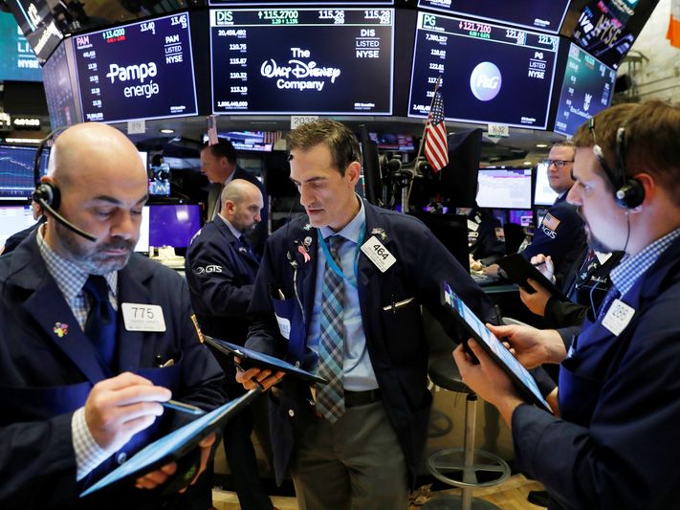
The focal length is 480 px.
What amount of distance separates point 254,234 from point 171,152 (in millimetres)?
3379

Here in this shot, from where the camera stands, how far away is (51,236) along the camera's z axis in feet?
4.16

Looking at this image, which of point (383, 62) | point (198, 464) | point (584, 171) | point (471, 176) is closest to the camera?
point (198, 464)

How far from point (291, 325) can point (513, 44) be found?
3.47 m

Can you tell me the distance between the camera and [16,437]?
101 cm

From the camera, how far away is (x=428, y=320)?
281cm

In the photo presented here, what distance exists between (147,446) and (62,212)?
2.06 ft

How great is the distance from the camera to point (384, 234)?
6.24 ft

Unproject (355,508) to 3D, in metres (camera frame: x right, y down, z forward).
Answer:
(0.06, 1.01, 1.93)

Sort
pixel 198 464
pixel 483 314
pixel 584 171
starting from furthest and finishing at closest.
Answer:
pixel 483 314, pixel 584 171, pixel 198 464

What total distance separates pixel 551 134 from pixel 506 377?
12.8ft

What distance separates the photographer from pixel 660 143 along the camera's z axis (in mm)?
1088

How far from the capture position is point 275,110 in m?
3.87

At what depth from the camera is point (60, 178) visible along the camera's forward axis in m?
1.22

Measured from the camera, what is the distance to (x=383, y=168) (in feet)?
9.85

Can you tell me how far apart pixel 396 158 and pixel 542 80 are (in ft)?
7.32

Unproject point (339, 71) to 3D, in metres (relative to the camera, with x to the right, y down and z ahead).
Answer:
(-0.01, -1.45, 3.81)

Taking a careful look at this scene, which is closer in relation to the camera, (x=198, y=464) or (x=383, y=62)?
(x=198, y=464)

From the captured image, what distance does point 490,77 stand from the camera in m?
4.16

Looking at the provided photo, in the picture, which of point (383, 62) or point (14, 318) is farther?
point (383, 62)

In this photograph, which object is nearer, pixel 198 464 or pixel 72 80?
pixel 198 464

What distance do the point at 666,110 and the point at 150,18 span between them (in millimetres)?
4039

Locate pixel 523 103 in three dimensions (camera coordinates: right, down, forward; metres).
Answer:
(1.65, -1.36, 4.32)
